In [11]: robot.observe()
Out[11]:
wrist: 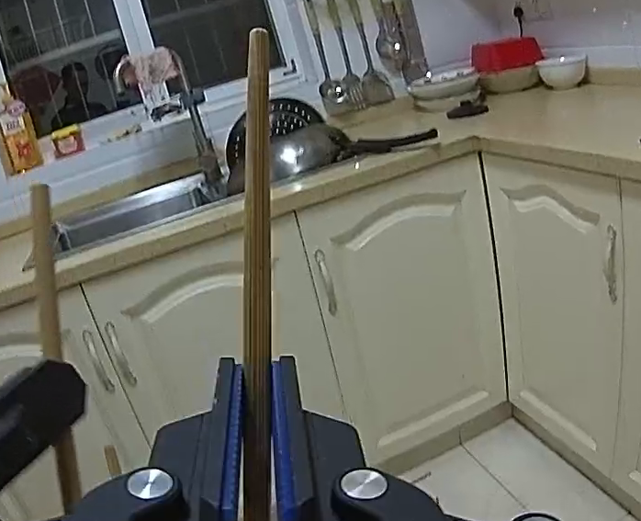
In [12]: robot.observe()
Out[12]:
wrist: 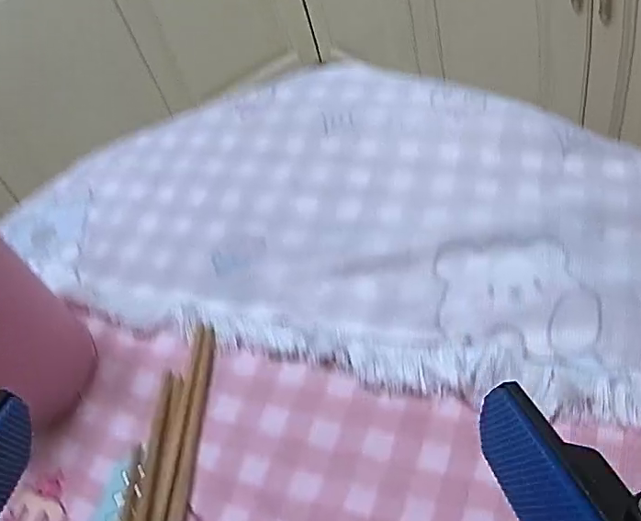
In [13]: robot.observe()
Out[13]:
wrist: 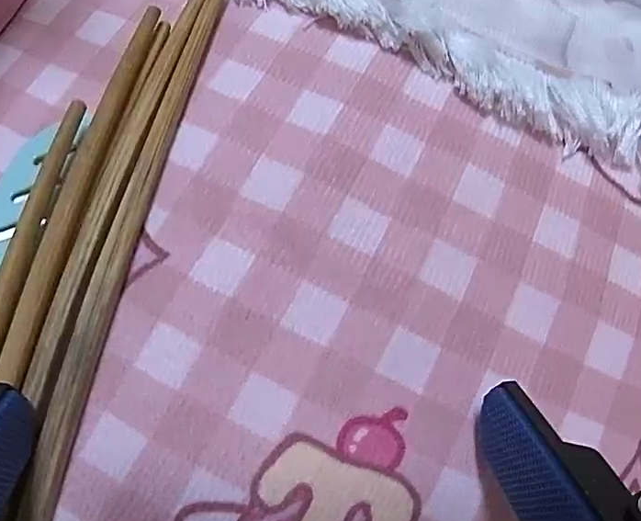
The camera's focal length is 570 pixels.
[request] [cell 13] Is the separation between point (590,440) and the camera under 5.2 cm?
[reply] No
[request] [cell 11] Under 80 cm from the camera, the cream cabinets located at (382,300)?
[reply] No
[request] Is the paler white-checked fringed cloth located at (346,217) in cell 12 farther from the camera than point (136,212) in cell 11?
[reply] No
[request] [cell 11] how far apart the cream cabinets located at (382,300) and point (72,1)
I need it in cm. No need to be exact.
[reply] 119 cm
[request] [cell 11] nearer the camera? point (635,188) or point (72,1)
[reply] Point (635,188)
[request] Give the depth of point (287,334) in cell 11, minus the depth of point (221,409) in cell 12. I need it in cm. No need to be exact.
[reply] 89 cm
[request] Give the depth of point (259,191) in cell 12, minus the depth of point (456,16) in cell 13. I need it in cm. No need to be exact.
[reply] 17 cm
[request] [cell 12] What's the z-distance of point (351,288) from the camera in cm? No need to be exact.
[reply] 28 cm
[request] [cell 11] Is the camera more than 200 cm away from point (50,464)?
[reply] No
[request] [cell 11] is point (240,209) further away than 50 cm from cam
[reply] Yes
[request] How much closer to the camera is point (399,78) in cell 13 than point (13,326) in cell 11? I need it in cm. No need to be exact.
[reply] 80 cm
